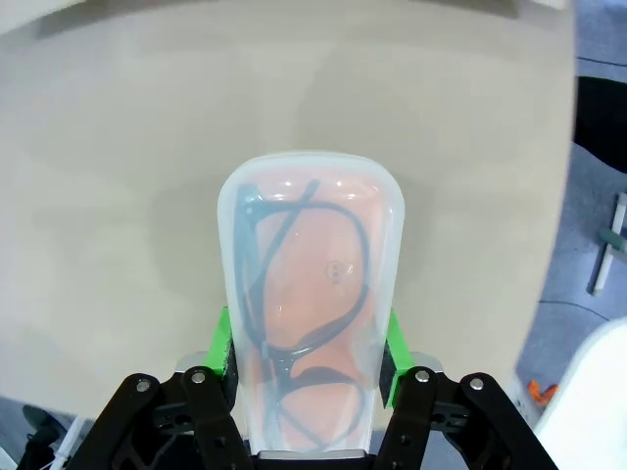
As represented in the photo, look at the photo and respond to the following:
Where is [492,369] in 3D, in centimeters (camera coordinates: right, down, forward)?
(15.8, 11.3, 27.2)

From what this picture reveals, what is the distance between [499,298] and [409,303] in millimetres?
73

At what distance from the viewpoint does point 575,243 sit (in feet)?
3.833

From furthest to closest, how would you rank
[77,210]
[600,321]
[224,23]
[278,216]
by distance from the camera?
[600,321]
[77,210]
[224,23]
[278,216]

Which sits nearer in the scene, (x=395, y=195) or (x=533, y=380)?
(x=395, y=195)

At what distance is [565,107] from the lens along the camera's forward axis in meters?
0.184

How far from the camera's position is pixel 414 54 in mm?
173

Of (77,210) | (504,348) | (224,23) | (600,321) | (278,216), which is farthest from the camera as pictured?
(600,321)

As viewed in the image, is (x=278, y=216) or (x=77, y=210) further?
(x=77, y=210)

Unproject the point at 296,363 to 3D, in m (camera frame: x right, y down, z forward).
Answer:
(-0.006, 0.043, 0.118)

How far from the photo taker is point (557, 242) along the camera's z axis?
1.166 metres

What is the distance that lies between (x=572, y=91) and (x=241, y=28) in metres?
0.216

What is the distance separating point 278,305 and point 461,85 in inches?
6.42

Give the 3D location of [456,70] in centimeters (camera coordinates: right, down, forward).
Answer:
(8.2, -9.9, 17.7)

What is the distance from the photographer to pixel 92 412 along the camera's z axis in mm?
281

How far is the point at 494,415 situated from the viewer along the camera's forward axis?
0.264 feet

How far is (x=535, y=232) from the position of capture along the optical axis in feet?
0.723

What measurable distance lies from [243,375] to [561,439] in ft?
1.657

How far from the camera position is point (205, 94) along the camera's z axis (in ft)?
0.588

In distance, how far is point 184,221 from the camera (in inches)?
8.24

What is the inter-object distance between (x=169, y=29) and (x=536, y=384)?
1.977 metres

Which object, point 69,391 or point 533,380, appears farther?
point 533,380

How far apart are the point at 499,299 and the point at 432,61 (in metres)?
0.177
